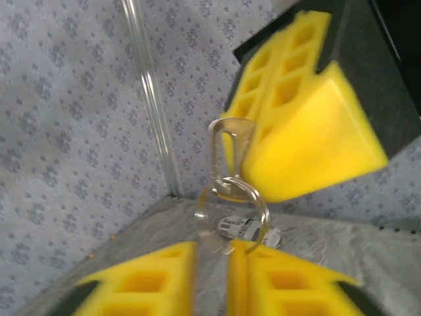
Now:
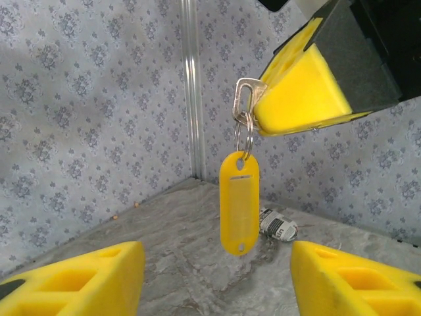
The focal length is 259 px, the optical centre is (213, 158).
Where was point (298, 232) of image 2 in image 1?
[283, 237]
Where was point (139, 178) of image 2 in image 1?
[112, 208]
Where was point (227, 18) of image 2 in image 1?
[177, 31]
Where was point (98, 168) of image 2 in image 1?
[63, 207]
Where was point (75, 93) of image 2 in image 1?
[23, 132]
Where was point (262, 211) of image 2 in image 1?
[244, 222]
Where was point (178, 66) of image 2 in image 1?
[135, 85]
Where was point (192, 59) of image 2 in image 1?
[147, 74]
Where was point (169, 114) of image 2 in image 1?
[133, 136]
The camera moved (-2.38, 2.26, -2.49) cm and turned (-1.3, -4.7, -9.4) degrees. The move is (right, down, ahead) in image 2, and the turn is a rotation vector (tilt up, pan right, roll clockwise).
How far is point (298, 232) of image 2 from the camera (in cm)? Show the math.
Match in image 1: (283, 237)
Lens distortion: small
With the camera's turn undone = (283, 237) rotated by (1.3, 4.7, 9.4) degrees = (292, 245)
Shift in y = 245 - 232 = 13 px
Pixels from centre = 245 - 158 = 87 px
Depth = (focal length * move down - pixels from centre * move ahead) / shift = (259 * 2.26 - 87 * (-2.49)) / 13 = (585.34 - (-216.63)) / 13 = 801.97 / 13 = 61.7 cm
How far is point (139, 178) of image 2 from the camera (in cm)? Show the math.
Match in image 1: (112, 208)
Lens distortion: small
With the camera's turn undone = (112, 208) rotated by (1.3, 4.7, 9.4) degrees = (130, 186)
Shift in x = 130 - 139 = -9 px, too small to triangulate
Depth: about 80.2 cm
